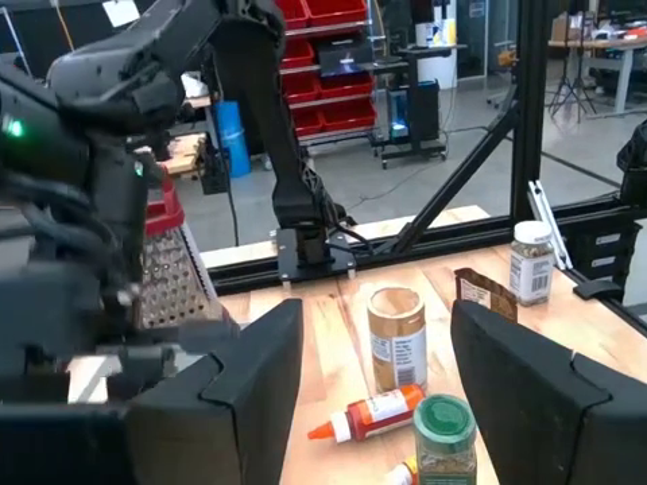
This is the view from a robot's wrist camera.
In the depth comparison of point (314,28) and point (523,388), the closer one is point (523,388).
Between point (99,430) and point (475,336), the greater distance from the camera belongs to point (475,336).
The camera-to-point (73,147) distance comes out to 0.25m.
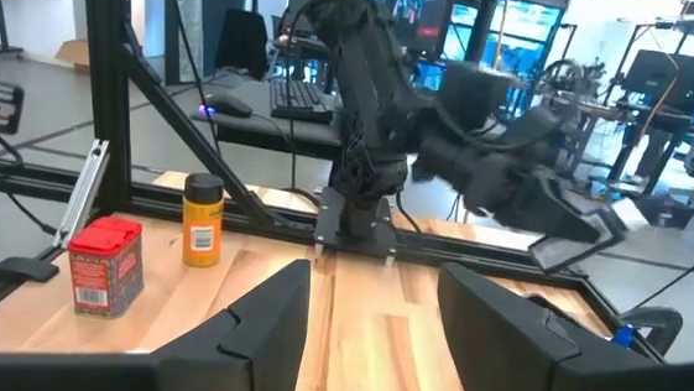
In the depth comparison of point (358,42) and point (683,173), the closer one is point (358,42).
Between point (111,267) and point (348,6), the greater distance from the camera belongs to point (348,6).
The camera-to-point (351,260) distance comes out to 0.59m.
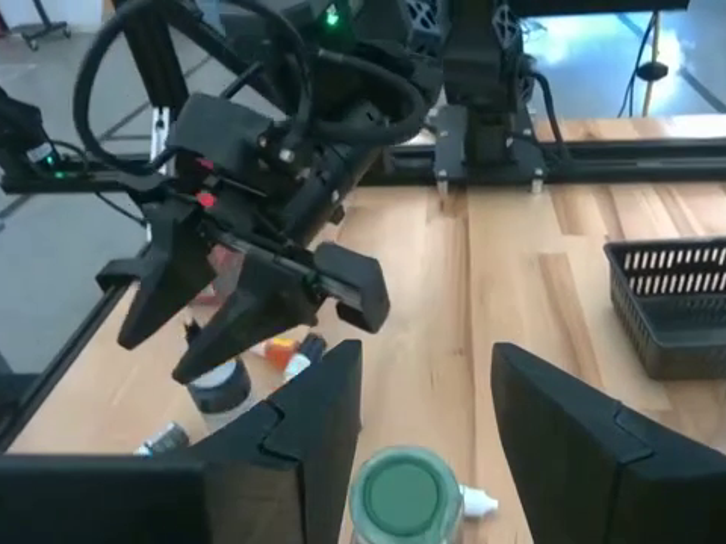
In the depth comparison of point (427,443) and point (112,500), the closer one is point (112,500).
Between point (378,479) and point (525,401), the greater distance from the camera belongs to point (378,479).
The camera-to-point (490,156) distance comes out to 0.56m.
